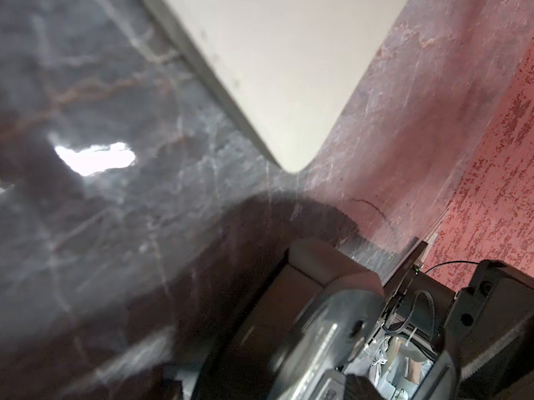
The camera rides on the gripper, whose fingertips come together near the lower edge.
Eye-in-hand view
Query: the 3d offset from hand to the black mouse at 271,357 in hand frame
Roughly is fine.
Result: Move 0.00 meters to the right, 0.02 meters up and 0.01 meters back.
